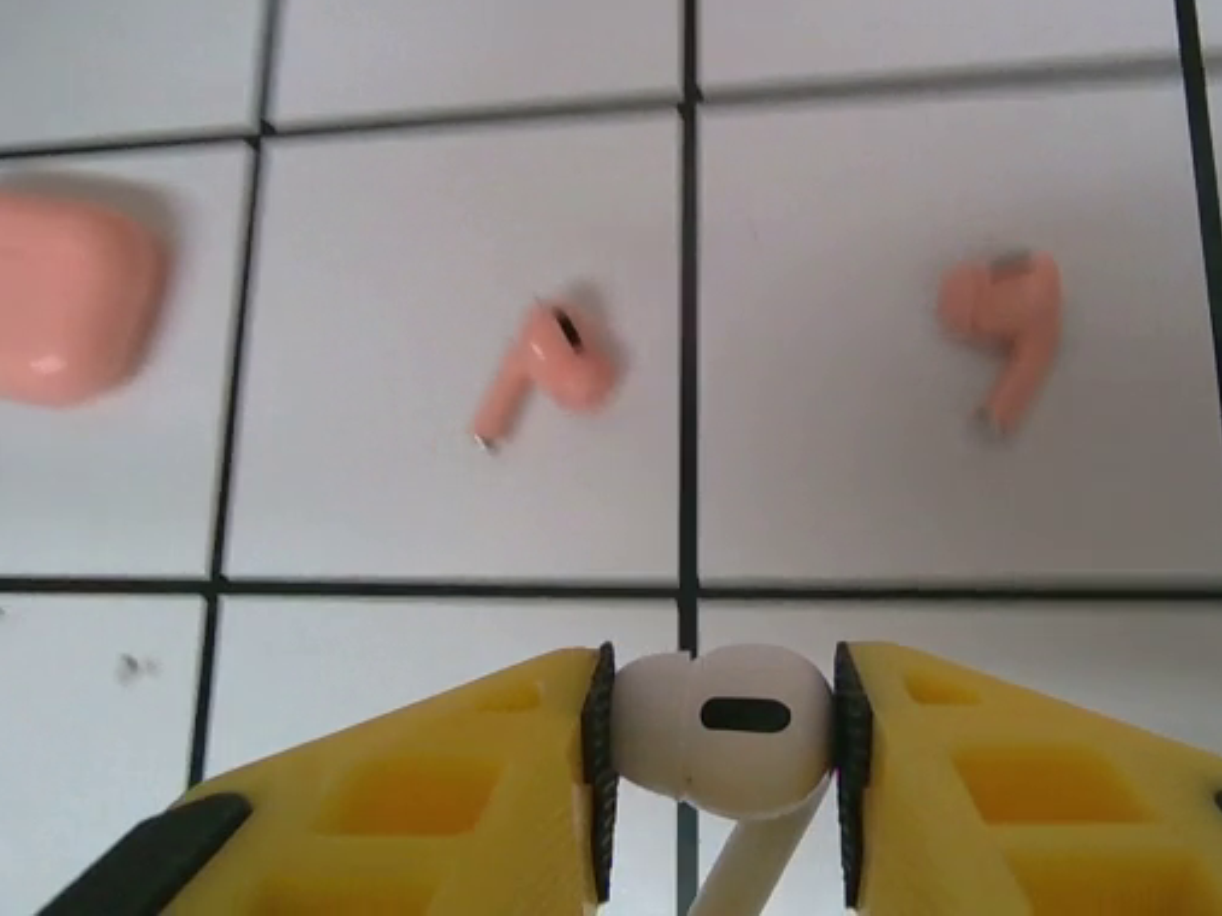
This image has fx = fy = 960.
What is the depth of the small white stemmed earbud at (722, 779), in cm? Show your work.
Actual size ≈ 1.9 cm
Edge pixels: (630, 779), (825, 779)
Size in pixels = 825 - 630 = 195 px
Distance = focal length · actual size / size in pixels = 960 · 1.9 / 195 = 9.4 cm
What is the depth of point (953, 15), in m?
0.195
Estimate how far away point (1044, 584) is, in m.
0.170
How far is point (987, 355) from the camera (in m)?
0.179
